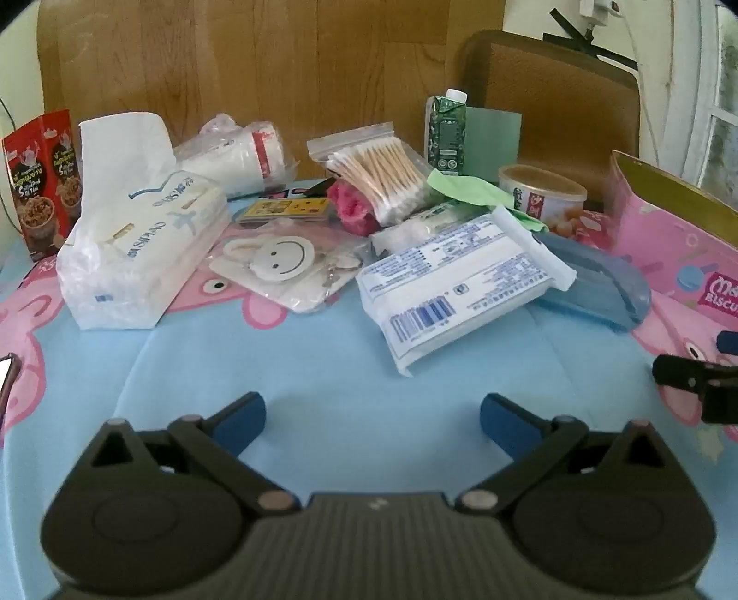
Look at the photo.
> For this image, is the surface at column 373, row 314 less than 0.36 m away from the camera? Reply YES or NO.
YES.
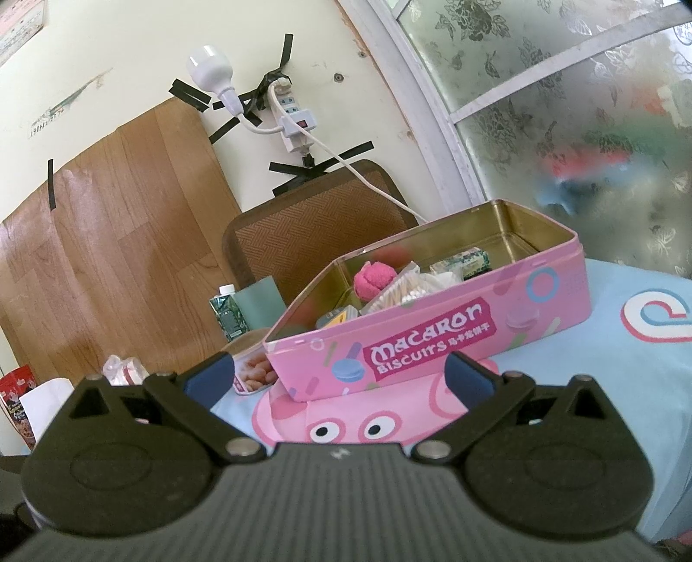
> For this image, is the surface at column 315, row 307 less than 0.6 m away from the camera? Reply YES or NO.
YES.
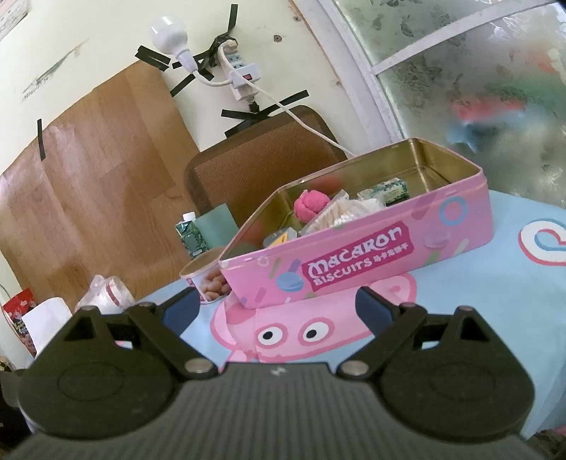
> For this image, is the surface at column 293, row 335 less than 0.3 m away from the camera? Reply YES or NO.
YES.
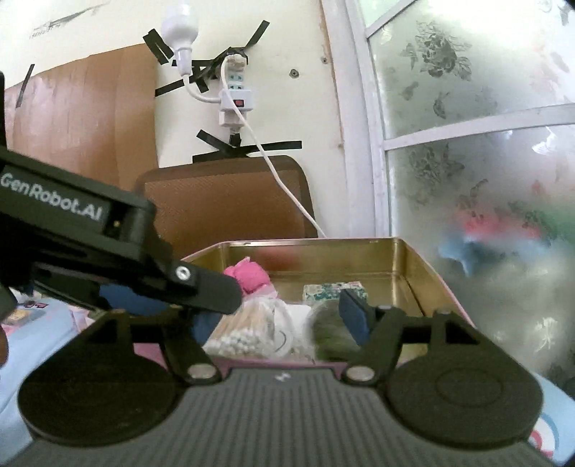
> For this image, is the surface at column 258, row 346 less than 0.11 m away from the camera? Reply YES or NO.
NO.
